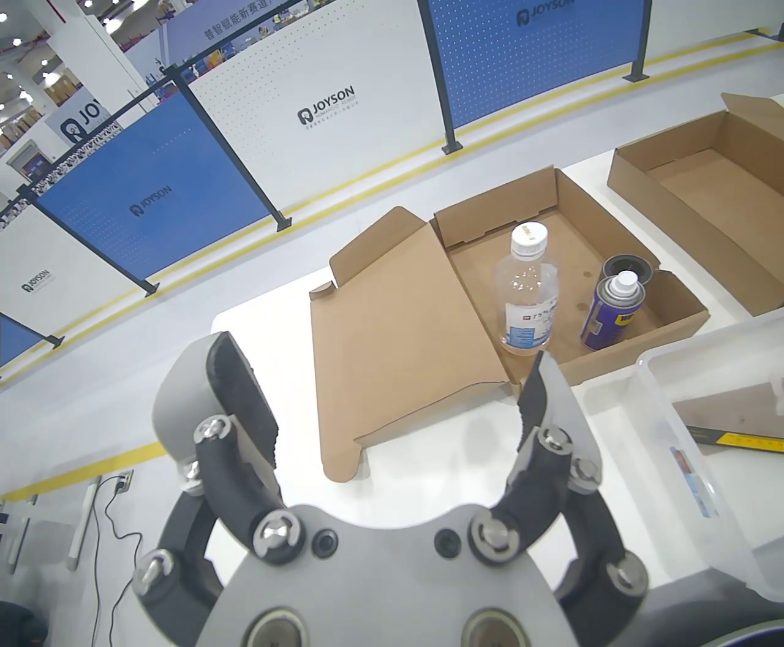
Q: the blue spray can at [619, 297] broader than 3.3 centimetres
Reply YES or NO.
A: YES.
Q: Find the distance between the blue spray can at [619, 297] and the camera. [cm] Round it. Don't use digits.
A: Twenty-eight centimetres.
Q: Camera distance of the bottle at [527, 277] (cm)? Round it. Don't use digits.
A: Twenty-eight centimetres.
